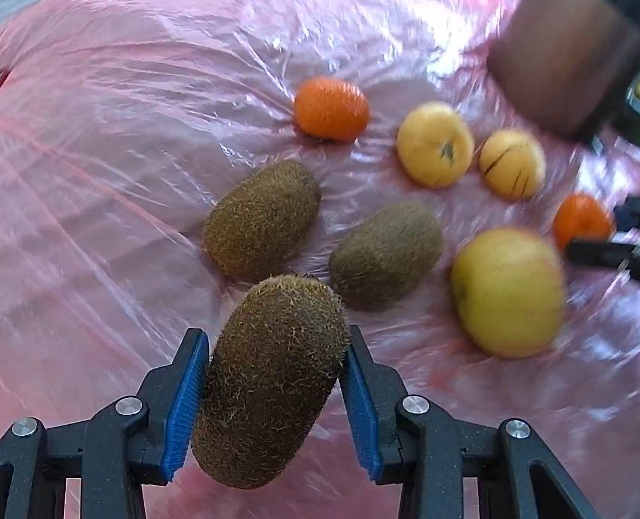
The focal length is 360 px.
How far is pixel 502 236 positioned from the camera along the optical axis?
177mm

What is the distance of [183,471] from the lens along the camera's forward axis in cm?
12.3

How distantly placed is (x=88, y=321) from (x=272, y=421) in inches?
4.36

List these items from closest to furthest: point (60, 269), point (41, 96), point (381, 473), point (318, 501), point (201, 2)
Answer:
point (381, 473) → point (318, 501) → point (60, 269) → point (41, 96) → point (201, 2)

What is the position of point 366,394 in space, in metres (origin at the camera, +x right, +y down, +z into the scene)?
(0.013, 0.034, 0.087)

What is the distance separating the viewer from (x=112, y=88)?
0.653 ft

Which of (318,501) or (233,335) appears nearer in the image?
(233,335)

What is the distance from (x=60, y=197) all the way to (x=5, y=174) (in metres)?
0.060

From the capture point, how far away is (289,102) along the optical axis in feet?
0.730

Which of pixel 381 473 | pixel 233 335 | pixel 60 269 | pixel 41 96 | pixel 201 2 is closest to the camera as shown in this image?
pixel 381 473

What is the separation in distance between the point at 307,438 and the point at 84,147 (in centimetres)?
20.5

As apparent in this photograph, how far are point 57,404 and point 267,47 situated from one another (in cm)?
26.9

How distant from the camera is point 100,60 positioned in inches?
8.24

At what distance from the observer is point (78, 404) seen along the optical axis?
128 mm

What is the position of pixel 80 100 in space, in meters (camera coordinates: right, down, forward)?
(-0.164, -0.112, 0.193)

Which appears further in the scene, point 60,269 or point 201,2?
point 201,2

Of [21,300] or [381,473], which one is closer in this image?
[381,473]

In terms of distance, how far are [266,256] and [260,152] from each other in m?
0.070

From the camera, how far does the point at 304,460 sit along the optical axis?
0.439 feet

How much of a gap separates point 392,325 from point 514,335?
6.5 centimetres

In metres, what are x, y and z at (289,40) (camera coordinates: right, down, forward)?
(-0.019, -0.170, 0.244)

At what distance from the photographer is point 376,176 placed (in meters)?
0.217

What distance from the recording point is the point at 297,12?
266mm
